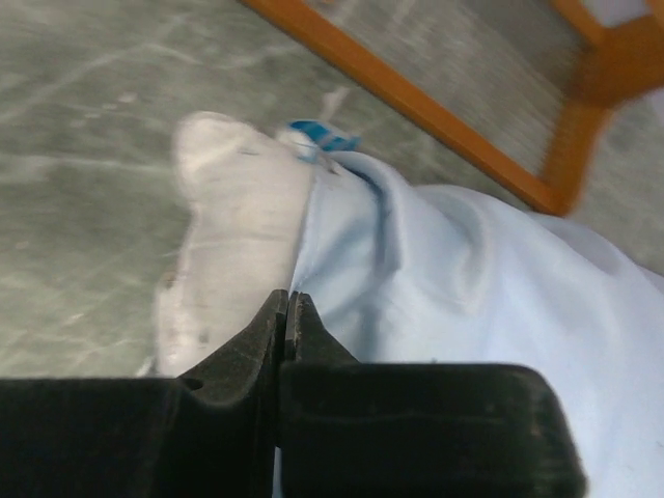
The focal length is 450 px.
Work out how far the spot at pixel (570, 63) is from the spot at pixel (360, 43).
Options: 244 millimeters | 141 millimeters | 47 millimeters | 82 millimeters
244 millimeters
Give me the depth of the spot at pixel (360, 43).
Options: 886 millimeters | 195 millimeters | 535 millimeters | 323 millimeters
323 millimeters
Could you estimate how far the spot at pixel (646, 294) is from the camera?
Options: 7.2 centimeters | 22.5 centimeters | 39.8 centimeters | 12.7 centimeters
22.5 centimeters
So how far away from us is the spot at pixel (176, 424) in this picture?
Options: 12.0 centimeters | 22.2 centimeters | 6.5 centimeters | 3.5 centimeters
3.5 centimeters
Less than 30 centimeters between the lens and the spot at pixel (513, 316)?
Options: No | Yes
Yes
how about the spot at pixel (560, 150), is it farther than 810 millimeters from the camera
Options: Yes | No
No
